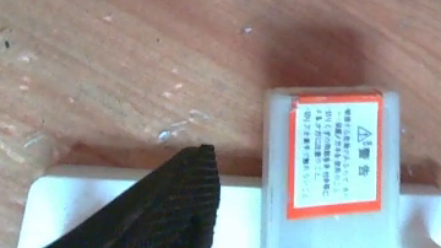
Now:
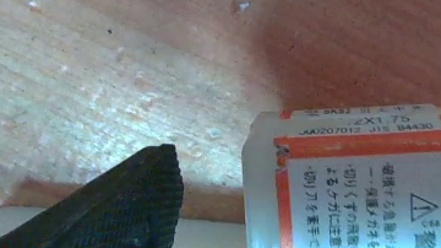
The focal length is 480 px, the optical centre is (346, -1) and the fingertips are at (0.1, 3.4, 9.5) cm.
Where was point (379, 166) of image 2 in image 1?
[343, 110]
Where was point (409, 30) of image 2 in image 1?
[344, 50]
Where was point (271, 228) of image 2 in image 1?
[283, 147]
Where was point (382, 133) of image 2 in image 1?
[344, 93]
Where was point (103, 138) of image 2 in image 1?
[142, 114]
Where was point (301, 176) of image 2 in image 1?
[303, 114]
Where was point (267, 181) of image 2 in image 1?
[283, 117]
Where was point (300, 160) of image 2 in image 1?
[303, 104]
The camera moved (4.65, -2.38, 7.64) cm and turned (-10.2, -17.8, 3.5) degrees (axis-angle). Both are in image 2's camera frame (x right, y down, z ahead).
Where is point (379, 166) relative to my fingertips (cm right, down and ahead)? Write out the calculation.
Same point in image 1: (343, 110)
Lens distortion: small
Corrected for the turn = (343, 110) rotated by (10.2, 17.8, -3.5) degrees = (500, 21)
Shift in y = 21 - 166 = -145 px
Pixels from centre = 21 - (-1) = 22 px
Depth = (focal length * move down - pixels from centre * move ahead) / shift = (480 * (-2.38) - 22 * 7.64) / (-145) = (-1142.4 - 168.08) / (-145) = -1310.48 / (-145) = 9.0 cm
Right of the camera = (x - centre x) * depth / focal length = (379 - 346) * 9.0 / 480 = 0.6 cm
Down from the camera = (y - centre y) * depth / focal length = (166 - (-1)) * 9.0 / 480 = 3.1 cm
From the fingertips = (right, down, depth) - fingertips = (0.6, 3.1, 9.0) - (0.1, 3.4, 9.5) = (0.5, -0.3, -0.5) cm
Is that point where the fingertips would close? yes
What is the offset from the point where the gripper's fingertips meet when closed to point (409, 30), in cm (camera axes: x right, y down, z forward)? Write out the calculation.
Same point in image 1: (344, 50)
Lens distortion: small
Corrected for the turn = (344, 50) rotated by (10.2, 17.8, -3.5) degrees = (499, -41)
Shift in x = 499 - 409 = 90 px
Pixels from centre = 499 - 346 = 153 px
Depth = (focal length * move right - pixels from centre * move ahead) / shift = (480 * 4.65 - 153 * 7.64) / 90 = (2232 - 1168.92) / 90 = 1063.08 / 90 = 11.8 cm
Right of the camera = (x - centre x) * depth / focal length = (409 - 346) * 11.8 / 480 = 1.5 cm
Down from the camera = (y - centre y) * depth / focal length = (30 - (-1)) * 11.8 / 480 = 0.8 cm
From the fingertips = (right, down, depth) - fingertips = (1.5, 0.8, 11.8) - (0.1, 3.4, 9.5) = (1.4, -2.6, 2.3) cm
Is that point where the fingertips would close? no
